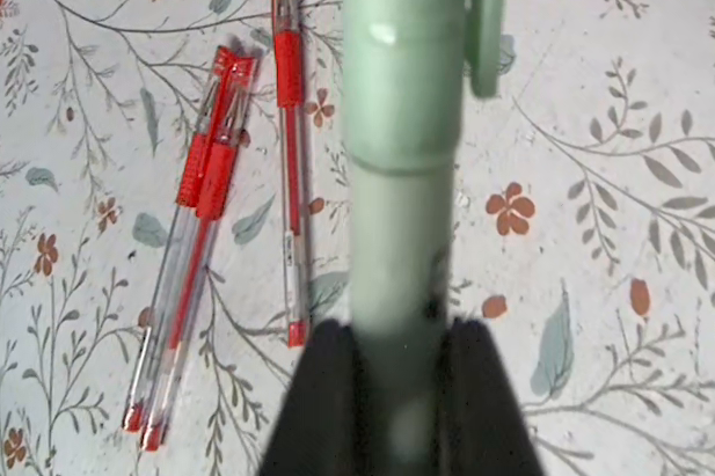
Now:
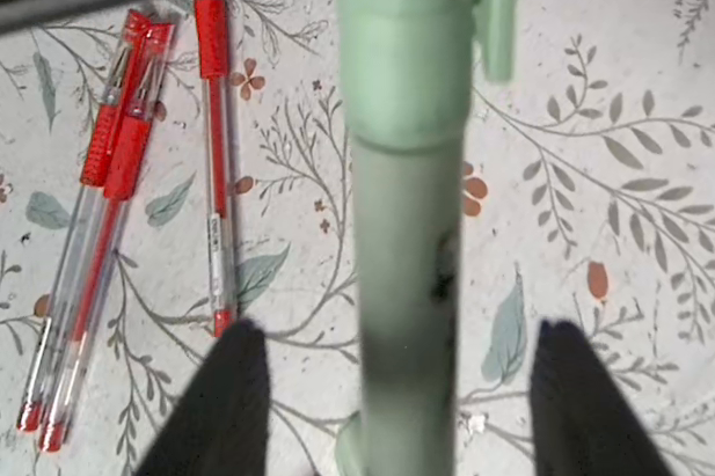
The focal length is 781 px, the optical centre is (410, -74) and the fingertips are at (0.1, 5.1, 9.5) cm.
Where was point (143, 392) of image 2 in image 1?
[228, 398]
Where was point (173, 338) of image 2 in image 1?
[254, 349]
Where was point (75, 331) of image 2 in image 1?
[171, 341]
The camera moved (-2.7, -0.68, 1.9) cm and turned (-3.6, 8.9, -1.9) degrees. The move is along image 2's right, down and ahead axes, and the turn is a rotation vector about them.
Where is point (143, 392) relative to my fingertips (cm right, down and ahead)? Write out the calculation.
Match in image 1: (228, 398)
Lens distortion: small
Without the rotation = (228, 398) rotated by (3.6, -8.9, 1.9) degrees = (88, 347)
Parallax in x = 88 - 143 = -55 px
Pixels from centre = 88 - 410 = -322 px
Depth = (focal length * move right - pixels from centre * move ahead) / parallax = (781 * (-2.7) - (-322) * 1.9) / (-55) = (-2108.7 - (-611.8)) / (-55) = -1496.9 / (-55) = 27.2 cm
Right of the camera ~ -9.3 cm
Down from the camera ~ 15.1 cm
From the fingertips = (right, down, depth) - fingertips = (-9.3, 15.1, 27.2) - (0.1, 5.1, 9.5) = (-9.4, 10.0, 17.7) cm
Is that point where the fingertips would close? no
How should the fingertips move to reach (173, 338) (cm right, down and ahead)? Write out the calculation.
Match in image 1: (254, 349)
Lens distortion: small
Without the rotation = (254, 349) rotated by (3.6, -8.9, 1.9) degrees = (116, 297)
Parallax in x = 116 - 173 = -57 px
Pixels from centre = 116 - 410 = -294 px
Depth = (focal length * move right - pixels from centre * move ahead) / parallax = (781 * (-2.7) - (-294) * 1.9) / (-57) = (-2108.7 - (-558.6)) / (-57) = -1550.1 / (-57) = 27.2 cm
Right of the camera ~ -8.3 cm
Down from the camera ~ 13.4 cm
From the fingertips = (right, down, depth) - fingertips = (-8.3, 13.4, 27.2) - (0.1, 5.1, 9.5) = (-8.4, 8.3, 17.7) cm
Is that point where the fingertips would close? no
